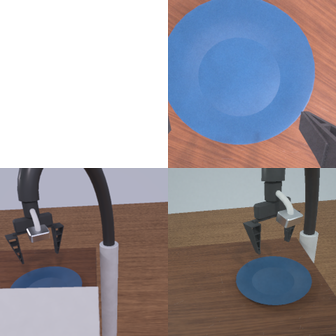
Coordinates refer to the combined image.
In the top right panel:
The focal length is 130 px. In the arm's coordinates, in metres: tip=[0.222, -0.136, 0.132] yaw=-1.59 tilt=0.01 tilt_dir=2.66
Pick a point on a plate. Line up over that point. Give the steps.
Plate: at (237, 70)
Spot straight below the gripper: (241, 76)
Offset right in the picture ≈ -0.005 m
Offset up in the picture ≈ 0.011 m
Picture right, in the arm's axes = (cos(yaw), sin(yaw)) = (cos(-1.59), sin(-1.59)) = (-0.019, -1.000)
Picture up, in the arm's axes = (-sin(yaw), cos(yaw)) = (1.000, -0.019)
Move = offset right × picture right + offset up × picture up = -0.005 × (-0.019, -1.000) + 0.011 × (1.000, -0.019) = (0.011, 0.005) m
Goal = tip + move = (0.222, -0.136) + (0.011, 0.005) = (0.233, -0.131) m
Length of the move = √(0.011² + 0.005²) = 0.012 m
Lined up already (within 0.02 m)? 0.012 < 0.02, so yes
